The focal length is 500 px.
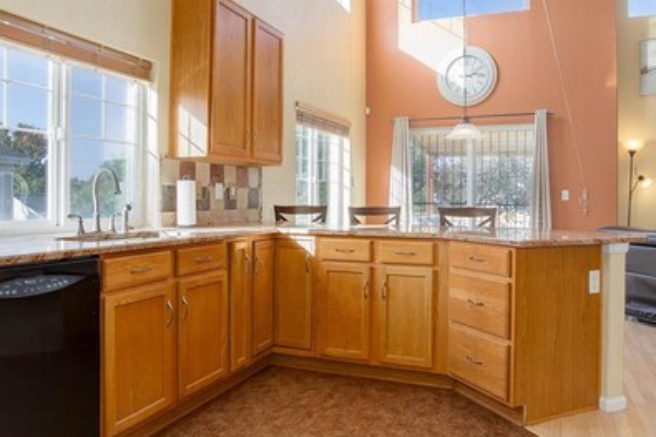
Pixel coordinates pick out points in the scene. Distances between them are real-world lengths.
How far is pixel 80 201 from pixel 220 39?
4.34ft

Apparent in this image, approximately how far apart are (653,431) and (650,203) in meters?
5.05

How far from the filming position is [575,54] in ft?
19.7

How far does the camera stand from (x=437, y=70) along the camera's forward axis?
6615mm

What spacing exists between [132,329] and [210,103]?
1.55 metres

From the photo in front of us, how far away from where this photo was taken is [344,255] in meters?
3.06

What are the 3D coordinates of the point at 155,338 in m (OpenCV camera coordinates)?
(-0.77, 0.53, 2.29)

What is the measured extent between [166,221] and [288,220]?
5.20 feet

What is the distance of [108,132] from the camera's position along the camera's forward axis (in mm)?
2946

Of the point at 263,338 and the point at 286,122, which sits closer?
the point at 263,338

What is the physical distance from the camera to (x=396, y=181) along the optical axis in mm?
6727

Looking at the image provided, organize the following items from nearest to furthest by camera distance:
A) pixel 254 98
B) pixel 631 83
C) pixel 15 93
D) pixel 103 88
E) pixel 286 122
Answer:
1. pixel 15 93
2. pixel 103 88
3. pixel 254 98
4. pixel 286 122
5. pixel 631 83

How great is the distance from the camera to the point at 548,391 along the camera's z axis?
2519mm

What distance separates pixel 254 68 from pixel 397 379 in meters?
2.31

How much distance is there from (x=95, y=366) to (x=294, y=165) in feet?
10.2

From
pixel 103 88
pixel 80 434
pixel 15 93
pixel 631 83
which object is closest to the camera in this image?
pixel 80 434

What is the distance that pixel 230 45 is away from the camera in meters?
3.28

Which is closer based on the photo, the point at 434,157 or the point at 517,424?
the point at 517,424

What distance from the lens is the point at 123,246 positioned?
209 centimetres

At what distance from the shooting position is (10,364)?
168cm

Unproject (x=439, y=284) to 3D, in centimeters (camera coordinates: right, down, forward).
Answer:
(65, 38, 287)

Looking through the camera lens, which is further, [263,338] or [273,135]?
[273,135]

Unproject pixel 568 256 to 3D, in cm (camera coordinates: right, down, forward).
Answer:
(124, 19, 251)
